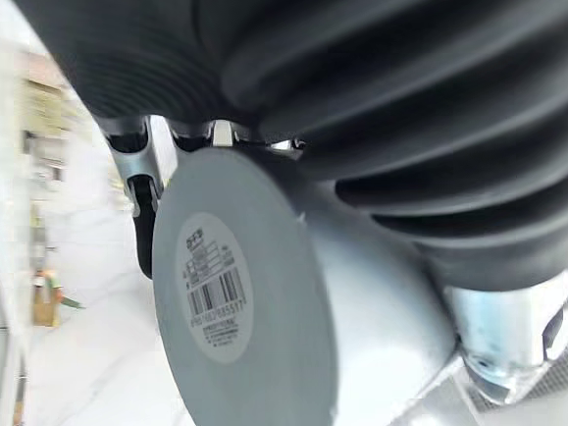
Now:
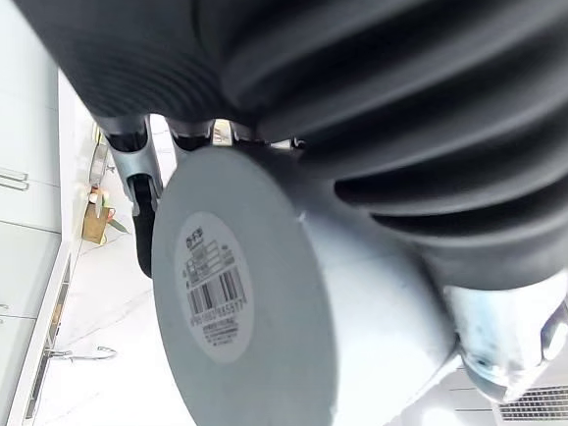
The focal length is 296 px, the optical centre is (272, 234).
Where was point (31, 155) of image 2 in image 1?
out of view
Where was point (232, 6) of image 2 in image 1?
on the gripper
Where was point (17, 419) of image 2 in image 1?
out of view
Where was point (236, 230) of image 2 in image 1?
moved
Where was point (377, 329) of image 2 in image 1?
moved
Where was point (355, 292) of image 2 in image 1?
moved
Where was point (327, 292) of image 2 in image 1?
moved
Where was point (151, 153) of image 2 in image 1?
on the gripper
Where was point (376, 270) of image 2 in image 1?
moved
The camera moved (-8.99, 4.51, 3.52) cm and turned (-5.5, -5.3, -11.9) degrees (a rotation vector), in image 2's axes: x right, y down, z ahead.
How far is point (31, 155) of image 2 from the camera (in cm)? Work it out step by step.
Same point in image 1: out of view, so can't triangulate
Depth by eye: about 106.6 cm
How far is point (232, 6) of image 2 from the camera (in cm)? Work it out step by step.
Same point in image 1: it moves with the camera, so can't triangulate
Depth by eye: about 5.0 cm
